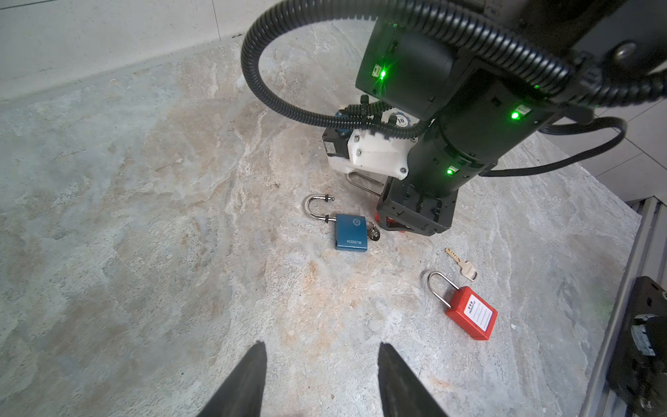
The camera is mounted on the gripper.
### My fingers vs the small key at column 469, row 271: how far apart, left to right? I need it in cm.
right: 20.6 centimeters

### For the next grasp on the neighbour padlock at column 471, row 311, shift left or shift right?
right

### The small key at column 469, row 271 — depth? I need it in cm.
32.0 centimeters

### Compared with the jaws, is the blue padlock at column 350, row 225 on the left or the right?
right

### What is the forward (approach-axis) distance from the jaw tips to the blue padlock at column 350, row 225? I need it in cm.
20.2 centimeters

